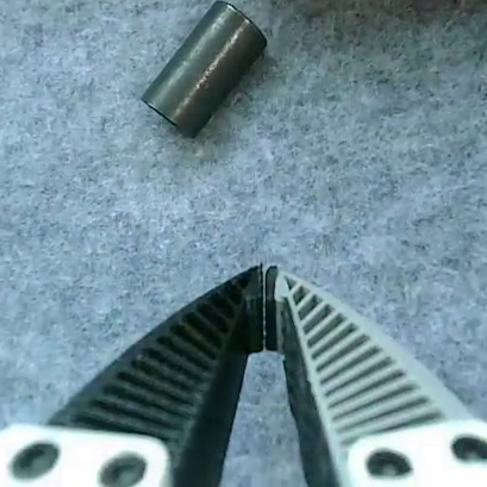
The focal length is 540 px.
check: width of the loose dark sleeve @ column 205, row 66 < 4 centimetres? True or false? true
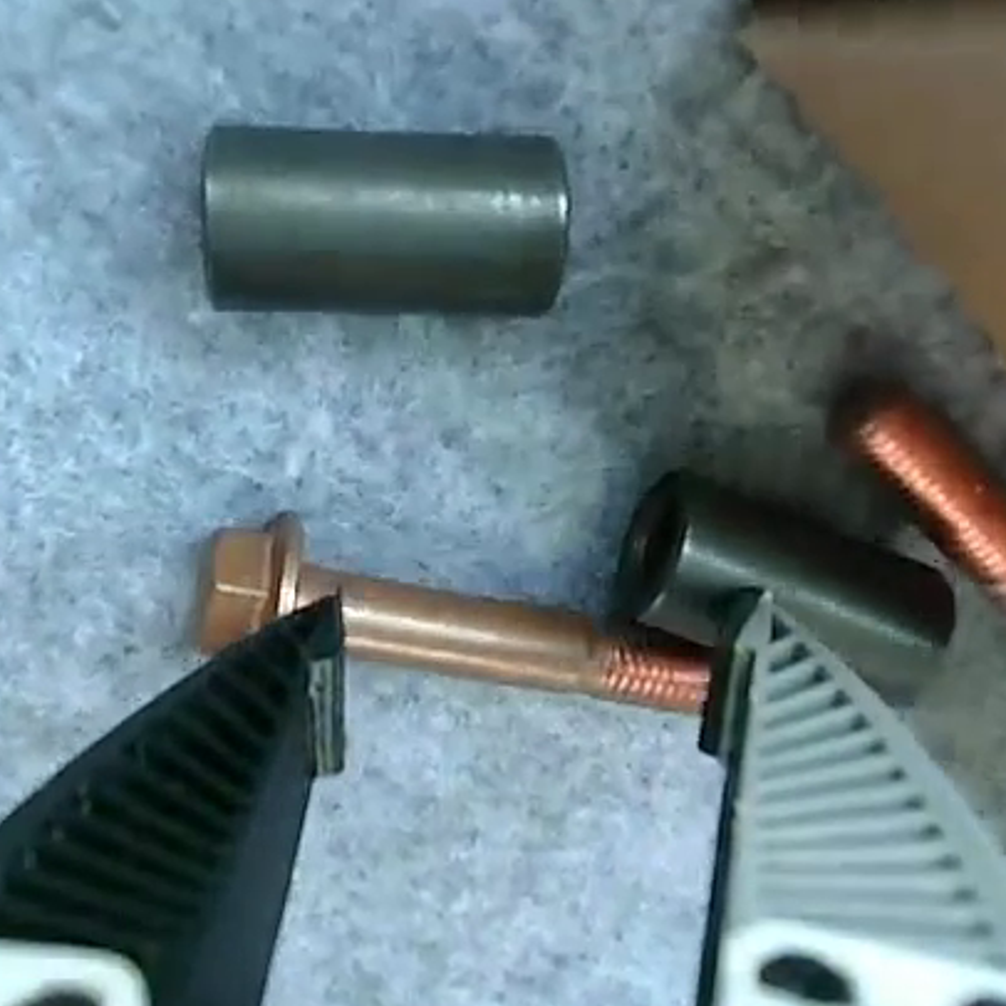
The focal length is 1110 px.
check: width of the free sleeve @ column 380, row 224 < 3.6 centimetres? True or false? true
